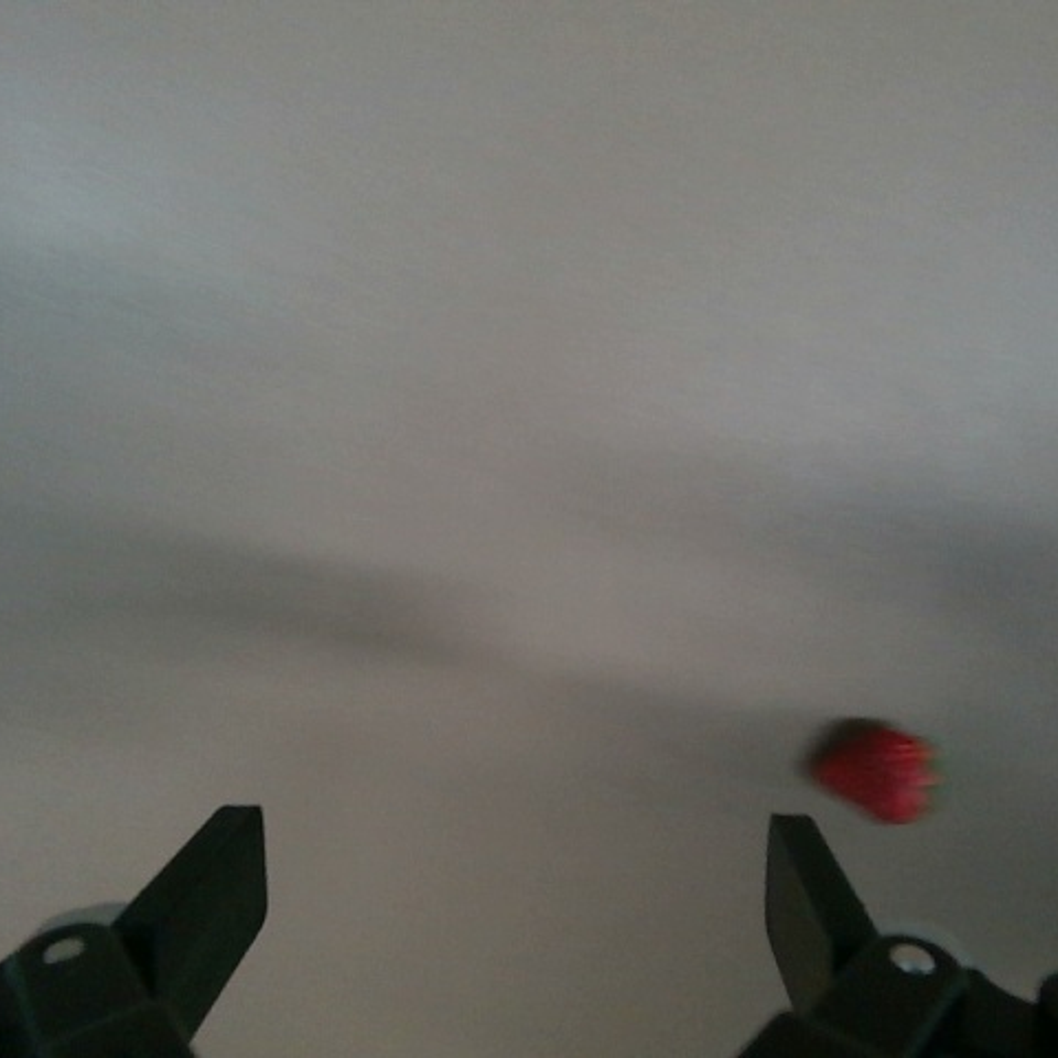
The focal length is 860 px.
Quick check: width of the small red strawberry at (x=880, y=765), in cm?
3.5 centimeters
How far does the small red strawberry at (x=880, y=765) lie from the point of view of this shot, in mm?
287 millimeters
